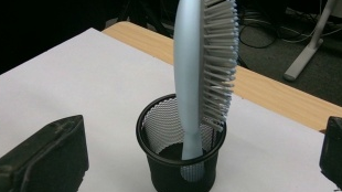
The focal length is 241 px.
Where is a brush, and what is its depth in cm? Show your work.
Position in the image: (196, 68)
Edges: (174, 72), (234, 72)
Size in the image = 234 − 174 = 60 px
True size ≈ 3.8 cm
Depth = focal length × true size / size in the image = 241 × 3.8 / 60 = 15.3 cm
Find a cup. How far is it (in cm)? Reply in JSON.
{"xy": [170, 178], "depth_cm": 24.1}
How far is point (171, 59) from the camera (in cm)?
51.1
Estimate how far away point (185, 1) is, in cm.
13.9
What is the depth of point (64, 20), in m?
1.283
